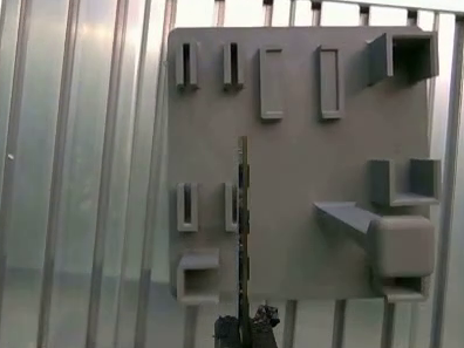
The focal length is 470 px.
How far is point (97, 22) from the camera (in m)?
0.378
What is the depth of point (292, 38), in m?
0.371
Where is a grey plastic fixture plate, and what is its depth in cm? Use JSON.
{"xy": [327, 101], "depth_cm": 36.2}
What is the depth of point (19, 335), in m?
0.372
